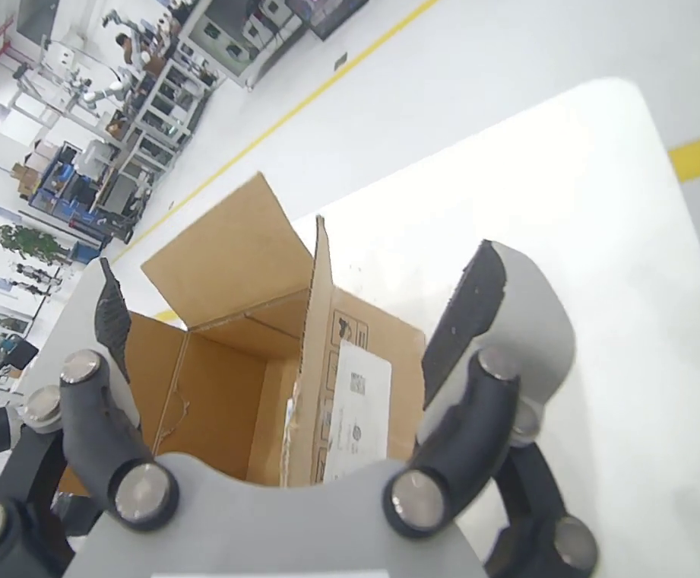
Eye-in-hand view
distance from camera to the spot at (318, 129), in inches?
91.4 inches
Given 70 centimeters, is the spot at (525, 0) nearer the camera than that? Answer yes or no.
no
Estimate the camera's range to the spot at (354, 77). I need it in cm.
227.8 centimeters
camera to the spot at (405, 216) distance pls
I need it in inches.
21.3 inches
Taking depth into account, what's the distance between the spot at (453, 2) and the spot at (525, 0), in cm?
51.2 centimeters
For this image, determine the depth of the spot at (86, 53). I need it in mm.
4777 millimeters
